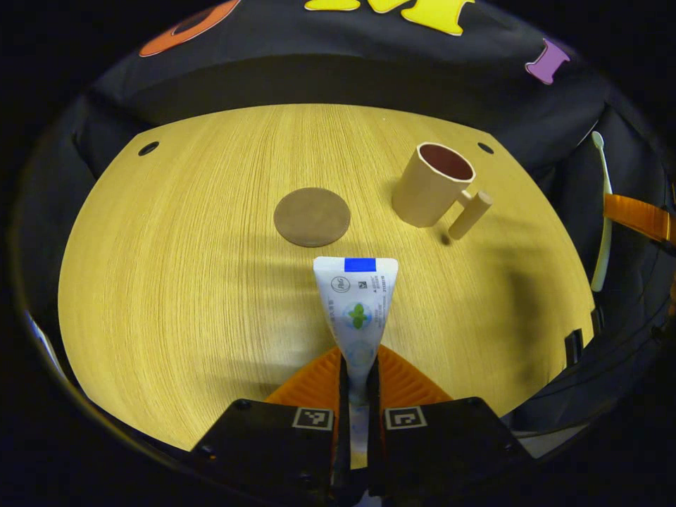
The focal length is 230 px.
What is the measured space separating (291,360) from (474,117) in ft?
2.93

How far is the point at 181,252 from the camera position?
0.23m

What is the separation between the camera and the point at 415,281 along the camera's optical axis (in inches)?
9.87

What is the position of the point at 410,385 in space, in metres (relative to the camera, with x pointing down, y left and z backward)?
(0.073, -0.034, -0.088)

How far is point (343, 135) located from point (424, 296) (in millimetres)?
372

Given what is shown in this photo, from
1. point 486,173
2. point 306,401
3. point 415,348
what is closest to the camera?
point 306,401

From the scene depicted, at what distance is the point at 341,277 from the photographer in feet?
0.36

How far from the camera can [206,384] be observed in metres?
0.16

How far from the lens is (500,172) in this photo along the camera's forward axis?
445 mm

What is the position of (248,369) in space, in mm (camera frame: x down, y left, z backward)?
(126, 91, -181)

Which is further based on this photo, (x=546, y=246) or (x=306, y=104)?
(x=306, y=104)

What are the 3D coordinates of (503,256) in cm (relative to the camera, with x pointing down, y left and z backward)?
(0.4, -26.4, -29.3)

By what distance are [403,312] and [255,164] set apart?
32.2cm

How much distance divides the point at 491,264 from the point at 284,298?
0.29 m

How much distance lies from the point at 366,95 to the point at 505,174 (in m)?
0.45

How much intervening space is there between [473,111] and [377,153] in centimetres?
52.6

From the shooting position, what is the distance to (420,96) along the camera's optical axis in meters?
0.48

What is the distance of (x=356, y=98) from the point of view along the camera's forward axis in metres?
0.48

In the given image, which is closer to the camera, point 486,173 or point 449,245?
point 449,245

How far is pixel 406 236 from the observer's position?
0.28m

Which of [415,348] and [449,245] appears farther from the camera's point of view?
[449,245]

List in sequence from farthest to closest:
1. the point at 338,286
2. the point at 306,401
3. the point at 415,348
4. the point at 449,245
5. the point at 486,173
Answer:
the point at 486,173
the point at 449,245
the point at 415,348
the point at 338,286
the point at 306,401

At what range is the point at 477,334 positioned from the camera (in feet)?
0.73
